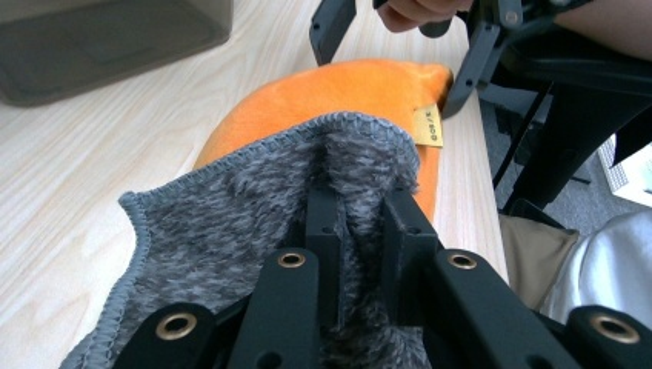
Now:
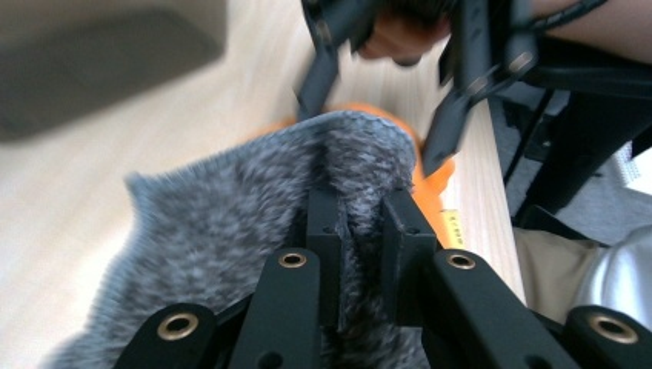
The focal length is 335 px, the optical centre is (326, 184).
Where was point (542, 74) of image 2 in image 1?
[528, 65]
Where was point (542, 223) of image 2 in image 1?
[527, 212]
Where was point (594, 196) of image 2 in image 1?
[581, 202]
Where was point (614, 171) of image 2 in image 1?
[600, 178]
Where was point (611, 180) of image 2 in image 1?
[597, 187]
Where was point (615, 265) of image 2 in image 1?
[594, 247]
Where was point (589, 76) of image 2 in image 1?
[572, 68]
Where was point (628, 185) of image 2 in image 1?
[614, 192]
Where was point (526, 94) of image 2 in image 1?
[518, 100]
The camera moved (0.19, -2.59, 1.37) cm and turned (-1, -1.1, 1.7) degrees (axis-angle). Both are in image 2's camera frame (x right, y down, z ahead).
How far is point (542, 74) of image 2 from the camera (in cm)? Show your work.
Match in image 1: (528, 65)
Lens distortion: small
Without the rotation = (528, 65) rotated by (1, 1.1, -1.7) degrees = (534, 51)
Parallax in y = 51 - 74 = -23 px
Pixels from centre = 51 - 184 = -133 px
Depth = (focal length * move down - pixels from centre * move ahead) / parallax = (335 * (-2.59) - (-133) * 1.37) / (-23) = (-867.65 - (-182.21)) / (-23) = -685.44 / (-23) = 29.8 cm
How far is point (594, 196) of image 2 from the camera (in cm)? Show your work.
Match in image 1: (581, 202)
Lens distortion: small
Without the rotation = (581, 202) rotated by (1, 1.1, -1.7) degrees = (591, 189)
Parallax in y = 189 - 196 = -7 px, too small to triangulate
Estimated depth ≈ 116.8 cm
